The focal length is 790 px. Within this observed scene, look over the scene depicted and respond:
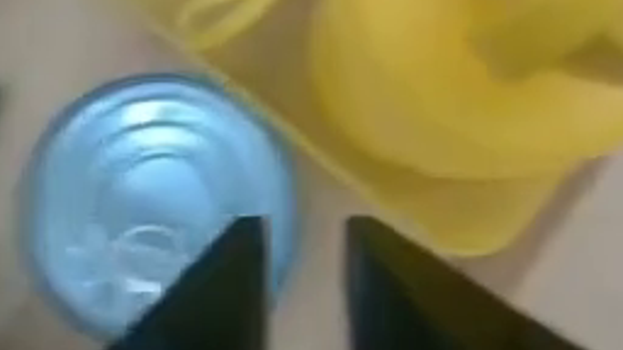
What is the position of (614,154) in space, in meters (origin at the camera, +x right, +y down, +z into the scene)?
(0.102, -0.007, 0.276)

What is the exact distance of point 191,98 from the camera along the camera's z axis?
0.235 m

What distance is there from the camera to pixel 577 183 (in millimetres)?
275

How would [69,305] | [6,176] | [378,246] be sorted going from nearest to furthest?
[378,246] → [69,305] → [6,176]

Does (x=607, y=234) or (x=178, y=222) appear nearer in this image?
(x=178, y=222)

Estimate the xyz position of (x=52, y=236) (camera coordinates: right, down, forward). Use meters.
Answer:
(-0.079, 0.019, 0.235)

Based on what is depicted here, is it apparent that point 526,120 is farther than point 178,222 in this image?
No

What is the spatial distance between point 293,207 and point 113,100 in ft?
0.208

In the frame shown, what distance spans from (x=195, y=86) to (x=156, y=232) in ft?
0.150

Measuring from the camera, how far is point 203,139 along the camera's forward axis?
0.236 m

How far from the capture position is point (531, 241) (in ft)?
0.900

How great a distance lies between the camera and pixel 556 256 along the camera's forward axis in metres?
0.275

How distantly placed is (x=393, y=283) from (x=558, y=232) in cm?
20.4

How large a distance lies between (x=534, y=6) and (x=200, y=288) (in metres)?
0.054

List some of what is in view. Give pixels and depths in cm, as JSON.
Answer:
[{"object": "silver-topped can", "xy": [154, 198], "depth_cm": 23.7}]

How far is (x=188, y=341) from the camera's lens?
6.9 centimetres

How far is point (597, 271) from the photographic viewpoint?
10.85 inches

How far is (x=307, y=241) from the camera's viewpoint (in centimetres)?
26.9
